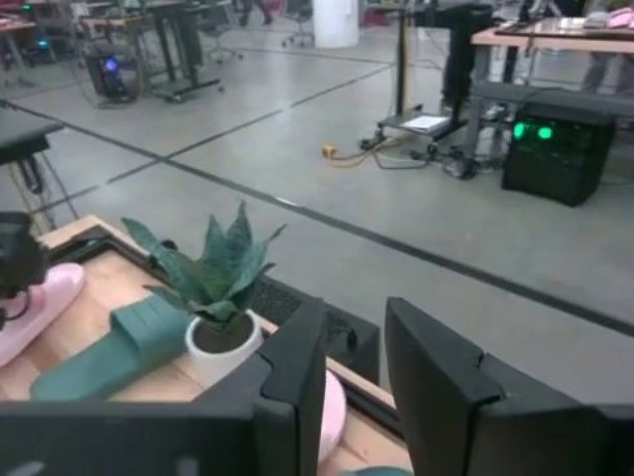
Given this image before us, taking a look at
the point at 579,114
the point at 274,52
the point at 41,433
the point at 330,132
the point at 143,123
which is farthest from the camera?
the point at 274,52

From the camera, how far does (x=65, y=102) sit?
16.470 ft

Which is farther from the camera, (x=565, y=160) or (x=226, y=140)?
(x=226, y=140)

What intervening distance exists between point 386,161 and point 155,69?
3356 millimetres

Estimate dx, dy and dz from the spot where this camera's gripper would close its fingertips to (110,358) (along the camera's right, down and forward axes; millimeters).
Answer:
(-296, 149, 479)

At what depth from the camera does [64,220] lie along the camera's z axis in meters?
2.695

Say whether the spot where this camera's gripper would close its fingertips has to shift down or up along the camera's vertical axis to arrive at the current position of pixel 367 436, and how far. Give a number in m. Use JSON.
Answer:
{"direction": "down", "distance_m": 0.212}

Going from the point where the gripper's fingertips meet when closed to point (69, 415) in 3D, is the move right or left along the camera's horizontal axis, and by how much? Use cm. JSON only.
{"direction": "left", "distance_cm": 3.0}

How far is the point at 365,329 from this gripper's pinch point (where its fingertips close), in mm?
909

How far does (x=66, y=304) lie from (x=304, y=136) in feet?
10.045

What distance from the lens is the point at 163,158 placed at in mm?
3441

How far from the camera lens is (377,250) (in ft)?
7.234

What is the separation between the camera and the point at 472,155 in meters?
2.901

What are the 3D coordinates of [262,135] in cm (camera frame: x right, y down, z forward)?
(-47.4, -88.6, 370.3)

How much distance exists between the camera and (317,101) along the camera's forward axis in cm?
433.1

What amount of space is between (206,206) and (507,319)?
185.4cm

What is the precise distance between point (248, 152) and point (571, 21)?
7.485 ft

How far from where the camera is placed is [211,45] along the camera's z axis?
6032mm

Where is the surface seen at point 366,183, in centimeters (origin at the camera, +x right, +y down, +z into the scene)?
(32.6, -36.1, 282.7)

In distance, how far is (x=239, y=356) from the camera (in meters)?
0.526

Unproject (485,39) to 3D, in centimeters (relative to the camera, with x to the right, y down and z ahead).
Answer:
(97.5, -115.2, 247.1)

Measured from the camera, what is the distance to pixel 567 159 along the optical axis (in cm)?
235.0

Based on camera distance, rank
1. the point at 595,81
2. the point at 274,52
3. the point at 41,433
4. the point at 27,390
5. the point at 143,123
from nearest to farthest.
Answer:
the point at 41,433
the point at 27,390
the point at 595,81
the point at 143,123
the point at 274,52

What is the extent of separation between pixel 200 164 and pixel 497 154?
2.150m

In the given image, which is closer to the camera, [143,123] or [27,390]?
[27,390]

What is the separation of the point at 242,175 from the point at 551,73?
210.8 cm
